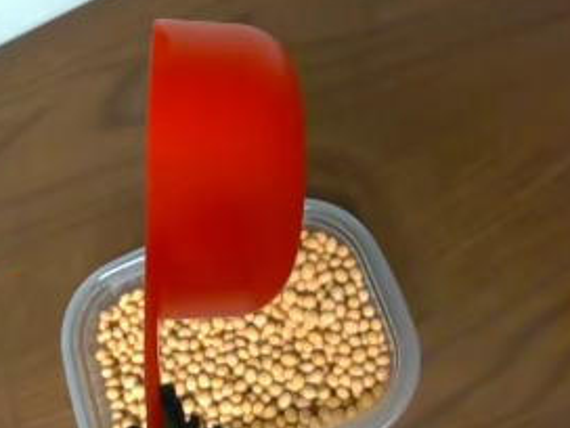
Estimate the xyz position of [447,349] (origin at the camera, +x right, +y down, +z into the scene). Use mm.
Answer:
(82, 72, 377)

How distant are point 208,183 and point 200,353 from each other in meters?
0.249

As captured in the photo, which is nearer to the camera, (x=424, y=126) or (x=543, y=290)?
(x=543, y=290)

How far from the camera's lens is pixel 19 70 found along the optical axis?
461 mm

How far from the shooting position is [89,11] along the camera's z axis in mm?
471

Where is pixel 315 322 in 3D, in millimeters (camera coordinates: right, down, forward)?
(13, 52, 332)

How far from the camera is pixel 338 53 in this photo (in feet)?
1.443

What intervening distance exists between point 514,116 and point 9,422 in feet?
1.124

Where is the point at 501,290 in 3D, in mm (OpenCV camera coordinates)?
(111, 41, 385)

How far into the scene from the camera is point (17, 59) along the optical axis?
464mm

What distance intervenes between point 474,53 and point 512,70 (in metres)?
0.023

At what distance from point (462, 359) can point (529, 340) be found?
34 millimetres

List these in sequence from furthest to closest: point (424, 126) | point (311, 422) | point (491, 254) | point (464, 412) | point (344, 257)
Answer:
point (424, 126) > point (491, 254) > point (464, 412) > point (344, 257) > point (311, 422)

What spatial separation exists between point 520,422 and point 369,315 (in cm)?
10.1

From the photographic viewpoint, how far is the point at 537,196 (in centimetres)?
40.0

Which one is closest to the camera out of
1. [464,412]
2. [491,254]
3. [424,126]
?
[464,412]

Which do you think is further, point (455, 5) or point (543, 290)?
point (455, 5)

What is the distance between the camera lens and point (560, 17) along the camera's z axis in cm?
43.3

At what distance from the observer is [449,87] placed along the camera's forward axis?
425 mm

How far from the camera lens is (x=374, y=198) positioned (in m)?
0.408

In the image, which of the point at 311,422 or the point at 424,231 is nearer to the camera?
the point at 311,422

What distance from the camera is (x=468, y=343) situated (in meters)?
0.377
